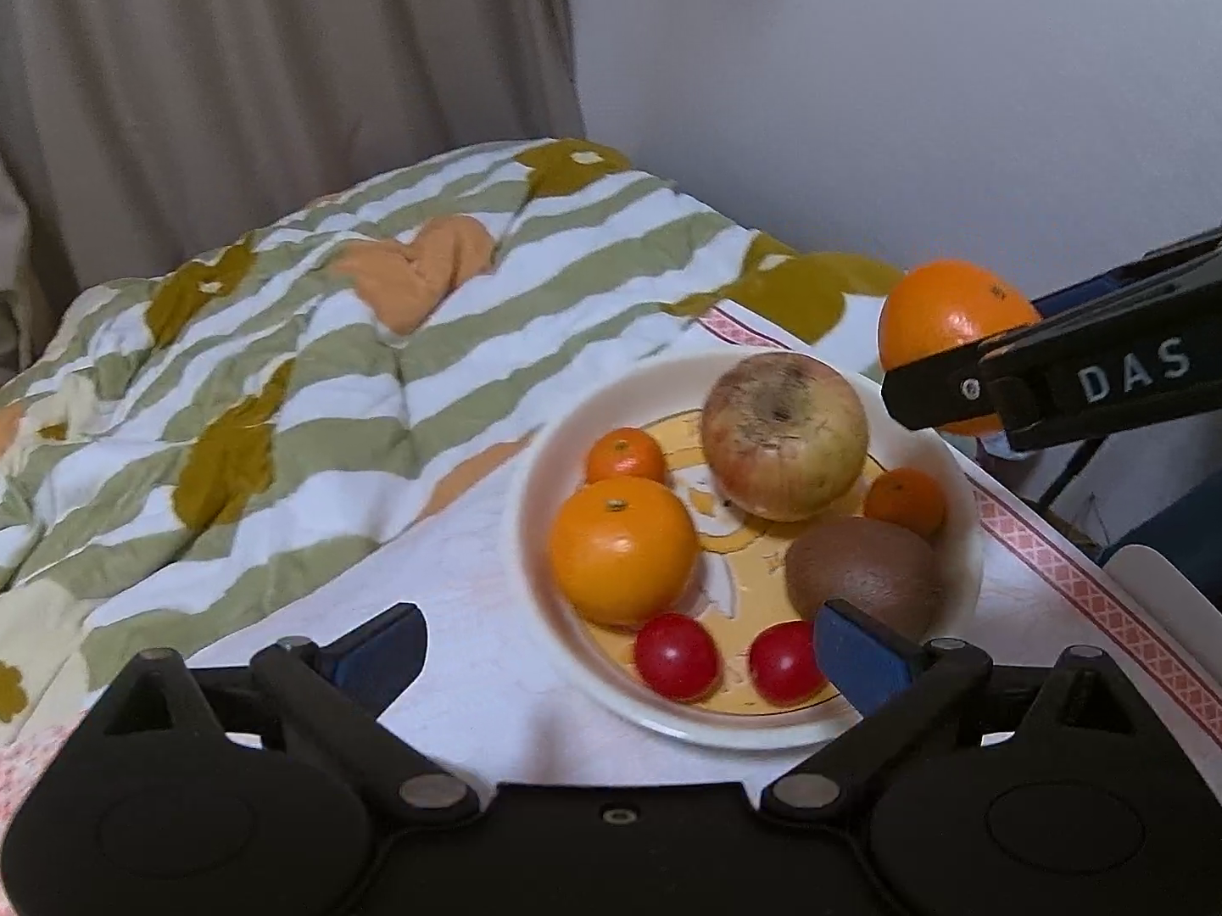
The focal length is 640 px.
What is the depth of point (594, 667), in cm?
22.2
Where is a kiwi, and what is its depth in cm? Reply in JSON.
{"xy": [861, 571], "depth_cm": 21.9}
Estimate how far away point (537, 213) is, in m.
0.86
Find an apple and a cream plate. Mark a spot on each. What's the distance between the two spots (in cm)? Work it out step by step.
Apple: at (782, 435), depth ≈ 24.3 cm
Cream plate: at (962, 528), depth ≈ 24.2 cm
Offset across the image ≈ 9.2 cm
Depth offset = 24.3 − 24.2 = 0.1 cm
Straight-line distance = √(offset across the image² + depth offset²) = √(9.2² + 0.1²) = 9.2 cm
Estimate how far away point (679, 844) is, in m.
0.06
